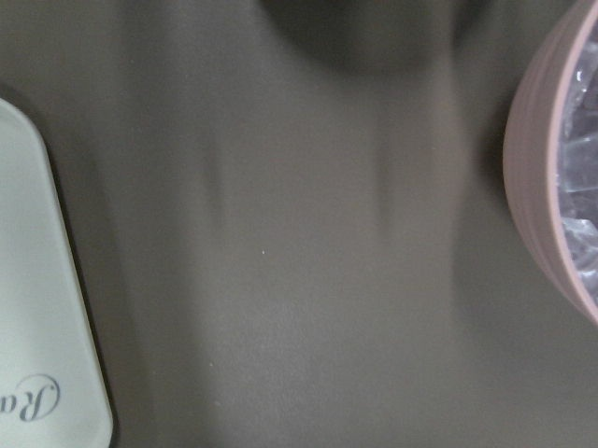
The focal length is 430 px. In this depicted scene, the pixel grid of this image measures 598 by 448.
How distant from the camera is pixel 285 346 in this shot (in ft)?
0.859

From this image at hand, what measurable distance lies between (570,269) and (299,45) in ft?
0.561

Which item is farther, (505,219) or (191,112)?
(505,219)

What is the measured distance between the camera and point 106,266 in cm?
24.7

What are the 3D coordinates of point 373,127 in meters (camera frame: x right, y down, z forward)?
(0.042, -0.054, 0.246)

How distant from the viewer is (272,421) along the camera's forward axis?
26.8 cm

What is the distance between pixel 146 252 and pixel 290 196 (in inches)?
3.48

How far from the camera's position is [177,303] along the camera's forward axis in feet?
0.831

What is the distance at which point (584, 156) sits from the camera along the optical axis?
200mm

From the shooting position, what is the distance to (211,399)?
26.3cm

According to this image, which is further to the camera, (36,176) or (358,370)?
(358,370)

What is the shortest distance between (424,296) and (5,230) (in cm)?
24.5

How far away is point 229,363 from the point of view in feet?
0.856

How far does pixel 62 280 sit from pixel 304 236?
140mm

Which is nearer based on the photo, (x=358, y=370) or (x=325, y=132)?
(x=325, y=132)

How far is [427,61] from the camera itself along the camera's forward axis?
243 millimetres

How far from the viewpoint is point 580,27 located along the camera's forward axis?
15.0cm

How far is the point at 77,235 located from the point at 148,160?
2.33 inches

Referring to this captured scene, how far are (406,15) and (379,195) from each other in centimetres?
10.1

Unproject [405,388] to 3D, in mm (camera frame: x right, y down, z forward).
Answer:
(66, 105, 271)

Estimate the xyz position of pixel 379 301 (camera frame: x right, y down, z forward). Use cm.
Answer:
(4.8, 4.8, 26.2)
